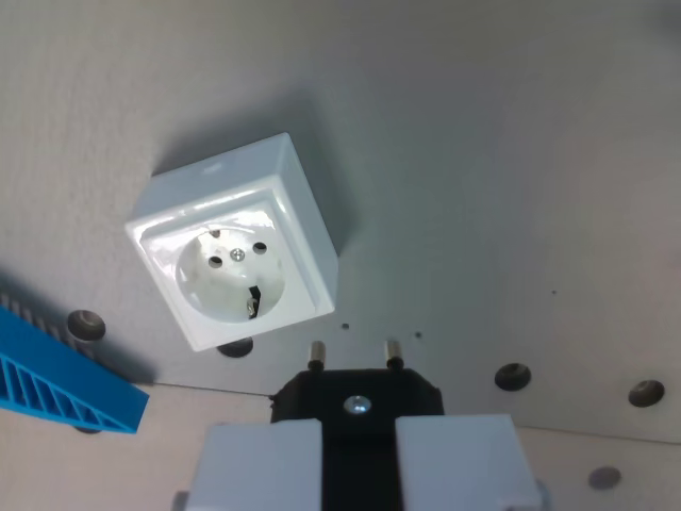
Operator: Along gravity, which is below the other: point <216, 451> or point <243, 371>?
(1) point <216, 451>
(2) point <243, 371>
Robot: (2) point <243, 371>
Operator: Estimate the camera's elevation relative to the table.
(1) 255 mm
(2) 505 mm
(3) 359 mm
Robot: (1) 255 mm
